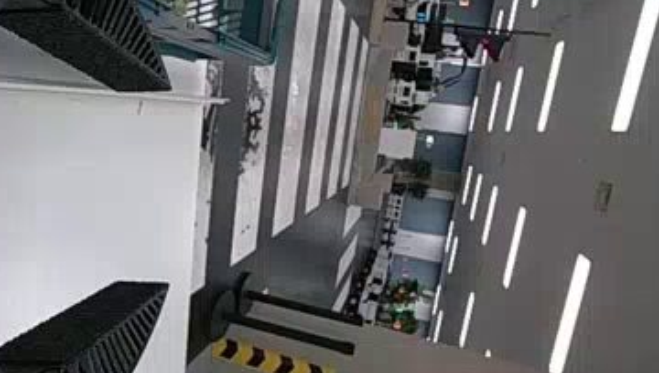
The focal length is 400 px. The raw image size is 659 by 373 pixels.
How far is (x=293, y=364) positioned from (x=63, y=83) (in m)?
2.396

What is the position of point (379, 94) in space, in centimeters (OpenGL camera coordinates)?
(91.9, 171.3, -741.3)

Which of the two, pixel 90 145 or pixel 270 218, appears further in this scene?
pixel 270 218

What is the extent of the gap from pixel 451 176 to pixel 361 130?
6740 mm

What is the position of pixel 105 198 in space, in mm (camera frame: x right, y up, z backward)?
(-250, -13, -427)

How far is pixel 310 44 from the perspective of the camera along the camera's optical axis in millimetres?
3377

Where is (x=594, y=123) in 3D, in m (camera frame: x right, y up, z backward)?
(2.666, 0.640, -4.134)

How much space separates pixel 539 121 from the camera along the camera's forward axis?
6.140m

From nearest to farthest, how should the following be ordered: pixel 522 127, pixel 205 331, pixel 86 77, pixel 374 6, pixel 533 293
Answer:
pixel 86 77 < pixel 205 331 < pixel 533 293 < pixel 374 6 < pixel 522 127

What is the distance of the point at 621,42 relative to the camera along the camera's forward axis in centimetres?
386.8

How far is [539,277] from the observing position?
486.4cm

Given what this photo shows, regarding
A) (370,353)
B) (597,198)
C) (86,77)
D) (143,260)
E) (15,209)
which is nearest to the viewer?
(15,209)

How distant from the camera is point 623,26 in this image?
153.68 inches

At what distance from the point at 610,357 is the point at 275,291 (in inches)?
105.15

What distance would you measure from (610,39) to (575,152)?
117.9 centimetres

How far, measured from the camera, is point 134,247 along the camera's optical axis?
0.488 m

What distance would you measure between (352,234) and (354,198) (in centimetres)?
137.3

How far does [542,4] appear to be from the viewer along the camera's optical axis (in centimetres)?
707.4

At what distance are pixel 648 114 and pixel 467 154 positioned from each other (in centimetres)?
917.5

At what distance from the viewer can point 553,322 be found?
422.3 cm

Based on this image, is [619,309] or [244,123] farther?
[619,309]

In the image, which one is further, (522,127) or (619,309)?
(522,127)

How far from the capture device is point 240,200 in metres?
2.569
